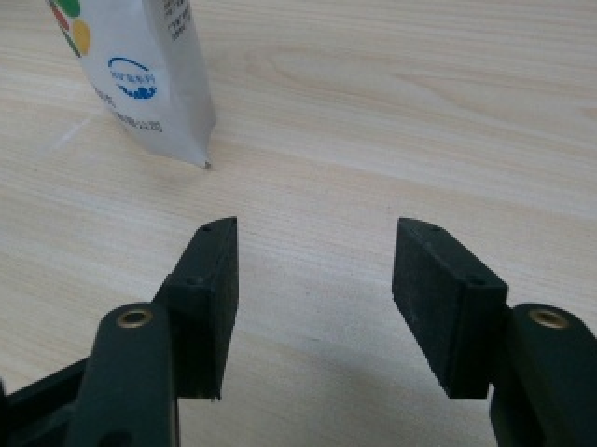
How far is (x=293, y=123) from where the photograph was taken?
191mm

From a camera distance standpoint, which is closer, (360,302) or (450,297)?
(450,297)

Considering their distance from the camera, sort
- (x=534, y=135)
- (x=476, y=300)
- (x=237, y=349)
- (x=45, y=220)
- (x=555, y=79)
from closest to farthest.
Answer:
(x=476, y=300)
(x=237, y=349)
(x=45, y=220)
(x=534, y=135)
(x=555, y=79)

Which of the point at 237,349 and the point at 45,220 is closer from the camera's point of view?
the point at 237,349

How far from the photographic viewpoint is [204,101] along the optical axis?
0.173 meters

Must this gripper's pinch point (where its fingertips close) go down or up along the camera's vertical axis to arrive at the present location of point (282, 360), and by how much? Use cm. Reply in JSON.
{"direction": "down", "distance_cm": 3.7}

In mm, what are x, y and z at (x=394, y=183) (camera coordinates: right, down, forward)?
(40, -17, 170)

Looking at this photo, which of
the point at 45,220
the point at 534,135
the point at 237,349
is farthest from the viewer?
the point at 534,135

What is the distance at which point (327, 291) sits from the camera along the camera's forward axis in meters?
0.143

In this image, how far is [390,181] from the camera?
171mm

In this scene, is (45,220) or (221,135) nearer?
(45,220)

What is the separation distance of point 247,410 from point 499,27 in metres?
0.240

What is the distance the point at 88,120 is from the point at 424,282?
0.184 metres

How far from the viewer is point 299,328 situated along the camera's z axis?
0.135 meters

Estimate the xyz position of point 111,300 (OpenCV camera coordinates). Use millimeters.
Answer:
(-67, 28, 142)

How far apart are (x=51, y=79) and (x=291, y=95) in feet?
0.444

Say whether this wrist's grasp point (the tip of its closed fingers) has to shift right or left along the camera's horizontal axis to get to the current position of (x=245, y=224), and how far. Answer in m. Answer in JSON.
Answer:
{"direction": "left", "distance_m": 0.025}

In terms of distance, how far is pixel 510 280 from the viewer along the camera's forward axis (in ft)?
0.472

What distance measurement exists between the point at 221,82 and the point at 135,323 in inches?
6.77

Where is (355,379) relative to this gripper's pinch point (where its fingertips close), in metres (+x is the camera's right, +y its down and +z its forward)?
(0.013, 0.042, 0.013)

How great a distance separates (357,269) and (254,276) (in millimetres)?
37

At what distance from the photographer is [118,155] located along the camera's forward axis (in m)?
0.183

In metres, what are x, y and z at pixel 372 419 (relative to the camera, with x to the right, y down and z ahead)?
(0.022, 0.058, 0.119)

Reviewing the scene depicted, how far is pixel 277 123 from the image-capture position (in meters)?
0.192

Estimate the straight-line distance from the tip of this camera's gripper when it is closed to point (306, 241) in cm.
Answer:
4.2

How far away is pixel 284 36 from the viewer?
0.769 ft

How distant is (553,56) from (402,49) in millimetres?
78
